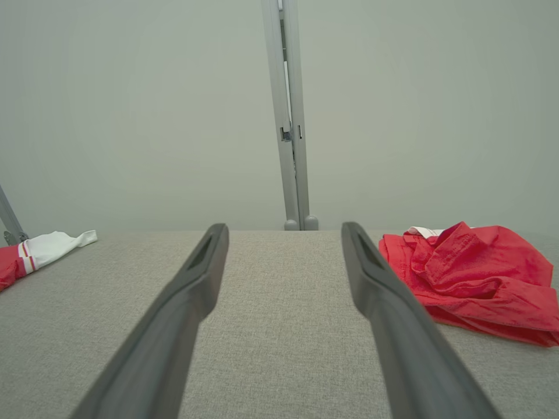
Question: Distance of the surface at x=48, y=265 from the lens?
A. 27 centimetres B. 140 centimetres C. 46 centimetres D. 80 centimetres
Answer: C.

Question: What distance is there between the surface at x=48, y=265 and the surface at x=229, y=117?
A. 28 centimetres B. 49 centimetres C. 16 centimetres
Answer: B.

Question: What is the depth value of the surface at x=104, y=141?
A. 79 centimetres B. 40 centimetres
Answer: A.

